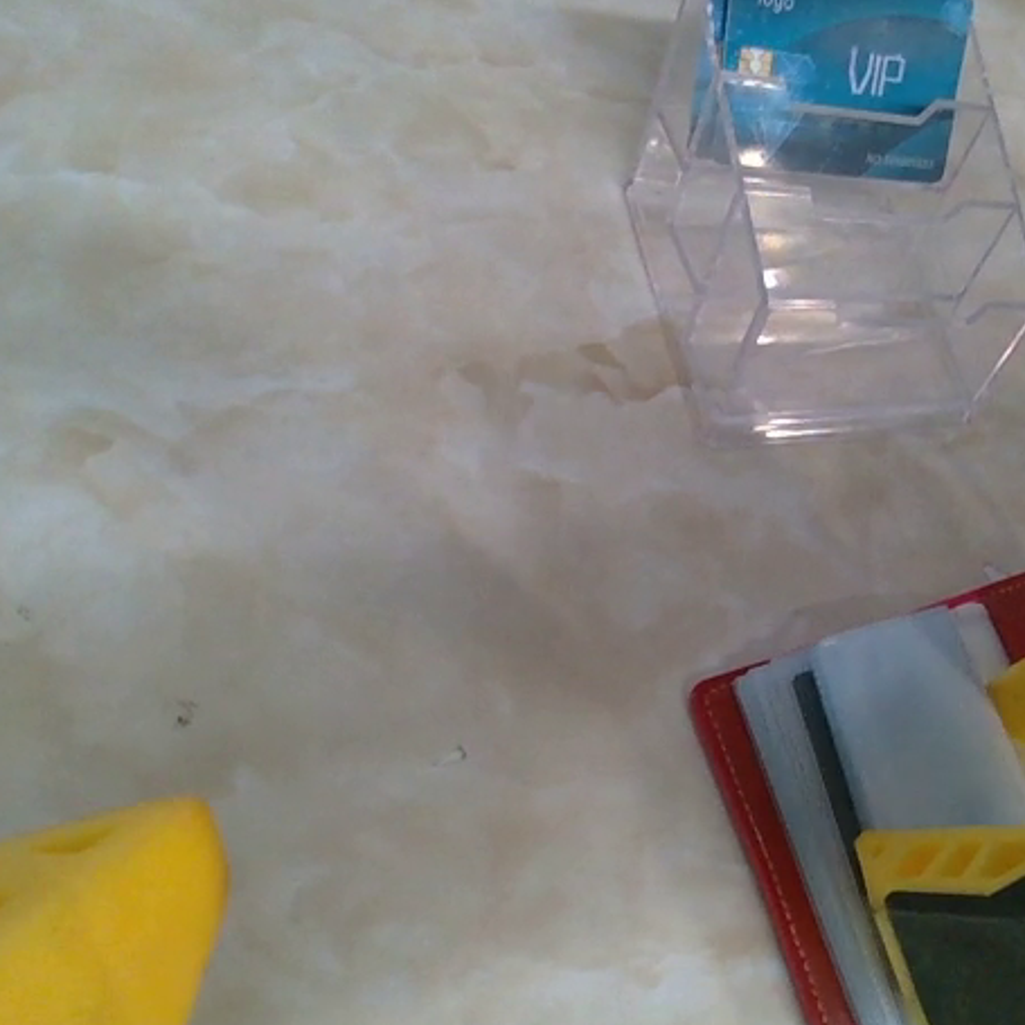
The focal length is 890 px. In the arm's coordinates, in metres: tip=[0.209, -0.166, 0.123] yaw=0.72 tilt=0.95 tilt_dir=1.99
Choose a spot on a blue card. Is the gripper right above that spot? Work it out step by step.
Blue card: at (845, 79)
Spot straight below the gripper: (434, 893)
Offset right in the image ≈ 0.089 m
Offset up in the image ≈ 0.225 m
Image right, in the arm's axes = (cos(yaw), sin(yaw)) = (cos(0.72), sin(0.72)) = (0.752, 0.659)
Image up, in the arm's axes = (-sin(yaw), cos(yaw)) = (-0.659, 0.752)
Move = offset right × image right + offset up × image up = 0.089 × (0.752, 0.659) + 0.225 × (-0.659, 0.752) = (-0.081, 0.228) m
Goal = tip + move = (0.209, -0.166) + (-0.081, 0.228) = (0.128, 0.062) m
Length of the move = √((-0.081)² + 0.228²) = 0.242 m
Lined up (within 0.02 m)? 0.242 ≥ 0.02, so no
